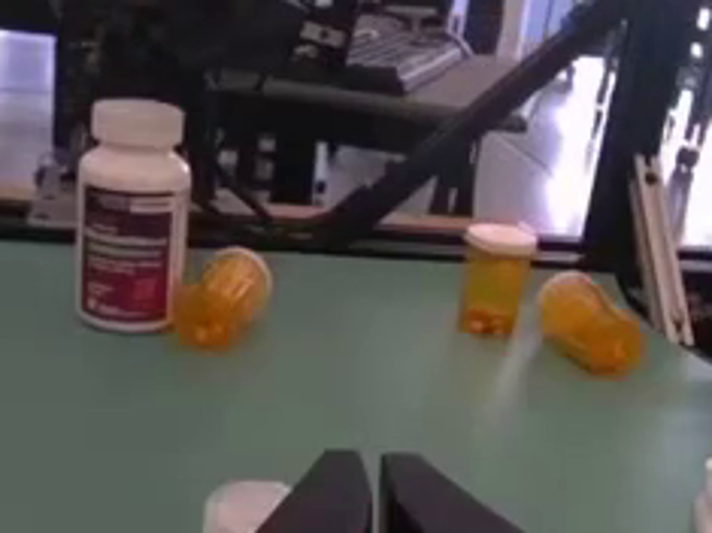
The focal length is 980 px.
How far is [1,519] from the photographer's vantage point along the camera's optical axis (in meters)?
0.39

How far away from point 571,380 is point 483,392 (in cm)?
6.4

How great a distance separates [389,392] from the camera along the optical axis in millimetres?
554

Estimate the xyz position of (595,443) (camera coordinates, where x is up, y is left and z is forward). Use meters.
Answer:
(-0.094, -0.126, 0.525)

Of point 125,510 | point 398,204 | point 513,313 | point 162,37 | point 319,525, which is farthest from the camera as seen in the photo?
point 398,204

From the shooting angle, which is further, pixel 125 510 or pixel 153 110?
pixel 153 110

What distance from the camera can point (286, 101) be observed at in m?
1.13

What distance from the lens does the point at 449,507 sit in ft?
0.29

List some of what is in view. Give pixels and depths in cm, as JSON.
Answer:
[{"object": "maroon label", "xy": [128, 213], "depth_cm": 55.1}]

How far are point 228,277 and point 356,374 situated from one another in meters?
0.10

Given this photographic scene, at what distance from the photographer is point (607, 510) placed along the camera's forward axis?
0.46 m

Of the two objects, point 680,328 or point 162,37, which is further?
point 680,328

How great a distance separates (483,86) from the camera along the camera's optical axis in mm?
1302

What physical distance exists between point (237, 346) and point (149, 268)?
0.233 feet

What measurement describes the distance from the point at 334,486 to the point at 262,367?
47.4 centimetres

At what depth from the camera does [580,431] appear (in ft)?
1.77

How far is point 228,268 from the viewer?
59.7 cm

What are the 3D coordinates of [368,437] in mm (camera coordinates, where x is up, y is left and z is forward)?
(-88, -5, 500)
